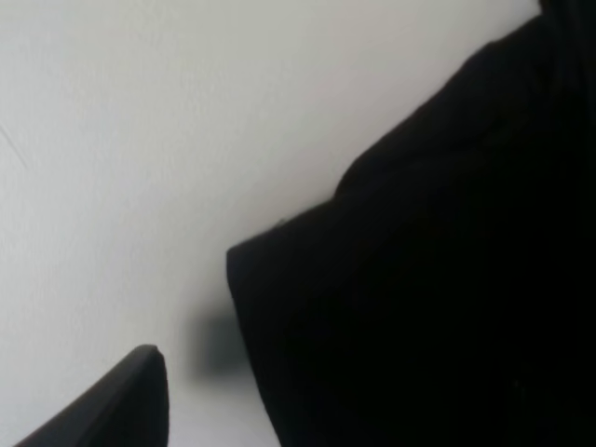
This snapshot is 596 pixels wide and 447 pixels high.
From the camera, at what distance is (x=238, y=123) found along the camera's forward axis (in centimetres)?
12.2

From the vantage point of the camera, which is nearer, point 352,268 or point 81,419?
point 81,419

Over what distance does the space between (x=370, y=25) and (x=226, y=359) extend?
0.277ft

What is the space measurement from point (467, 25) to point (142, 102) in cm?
7.0

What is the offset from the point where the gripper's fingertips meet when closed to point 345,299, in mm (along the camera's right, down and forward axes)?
(6, -14, 4)

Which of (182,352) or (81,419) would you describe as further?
(182,352)

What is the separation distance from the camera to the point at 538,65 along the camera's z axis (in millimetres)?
123

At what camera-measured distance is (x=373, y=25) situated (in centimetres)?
11.7

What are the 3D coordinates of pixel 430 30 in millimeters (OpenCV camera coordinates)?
(27, -41, 119)

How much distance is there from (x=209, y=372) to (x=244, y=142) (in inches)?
2.29

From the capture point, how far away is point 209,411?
144mm

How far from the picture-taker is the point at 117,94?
0.12 metres

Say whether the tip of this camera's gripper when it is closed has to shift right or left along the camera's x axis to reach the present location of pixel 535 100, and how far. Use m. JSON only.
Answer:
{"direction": "right", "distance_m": 0.047}

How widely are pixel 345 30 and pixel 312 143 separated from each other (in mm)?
24

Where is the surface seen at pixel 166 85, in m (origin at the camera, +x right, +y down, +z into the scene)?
(-0.029, -0.030, 0.120)

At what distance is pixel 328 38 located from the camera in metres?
0.12

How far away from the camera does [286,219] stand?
0.13m

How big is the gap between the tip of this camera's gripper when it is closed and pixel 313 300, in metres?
0.01

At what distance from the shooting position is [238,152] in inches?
4.89

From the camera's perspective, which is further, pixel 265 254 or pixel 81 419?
pixel 265 254

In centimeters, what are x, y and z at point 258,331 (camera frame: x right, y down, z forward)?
(-1.0, 2.5, 13.2)

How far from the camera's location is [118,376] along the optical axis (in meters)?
0.11

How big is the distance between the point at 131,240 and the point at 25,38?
0.05 m

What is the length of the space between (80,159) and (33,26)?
0.03m
